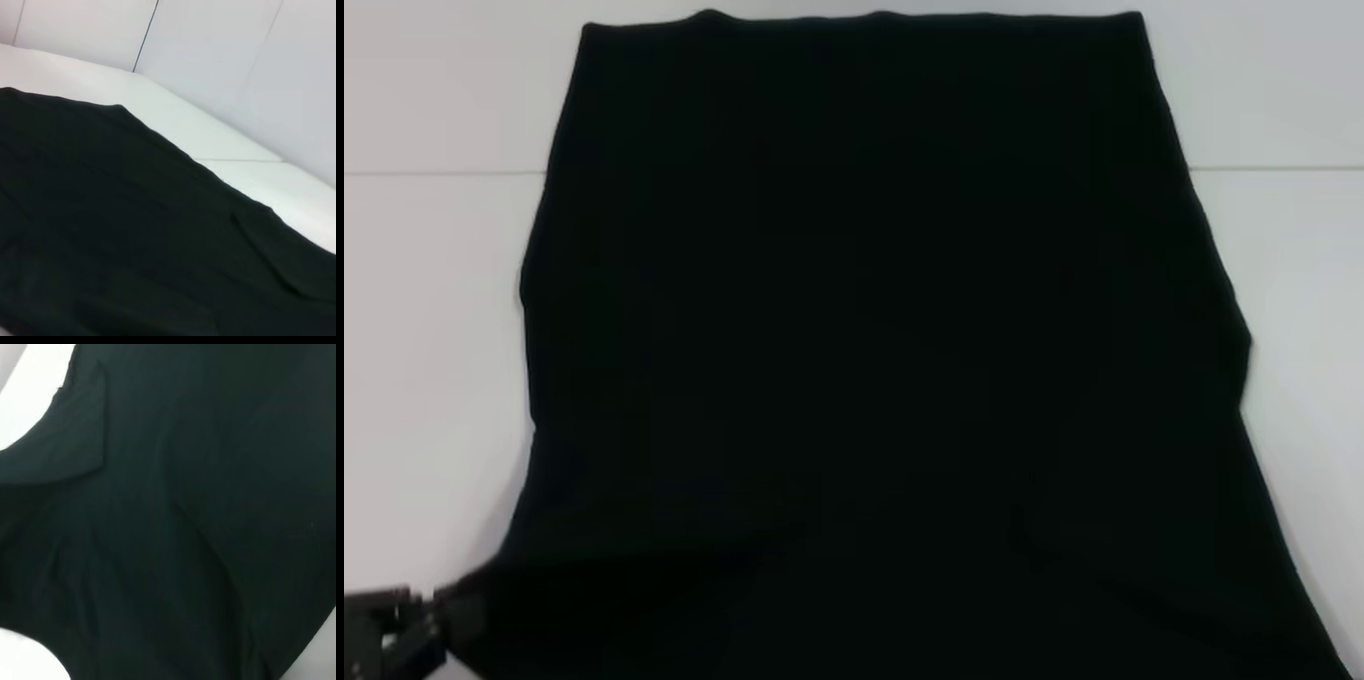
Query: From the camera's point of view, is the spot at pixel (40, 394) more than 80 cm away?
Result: no
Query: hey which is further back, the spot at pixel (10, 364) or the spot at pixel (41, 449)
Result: the spot at pixel (10, 364)
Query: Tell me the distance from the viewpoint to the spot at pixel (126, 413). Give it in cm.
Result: 47 cm
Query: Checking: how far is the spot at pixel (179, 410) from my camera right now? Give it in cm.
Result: 42 cm
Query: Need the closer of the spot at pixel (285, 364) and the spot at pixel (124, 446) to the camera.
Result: the spot at pixel (285, 364)
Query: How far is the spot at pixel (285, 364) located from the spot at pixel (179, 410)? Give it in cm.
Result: 10 cm
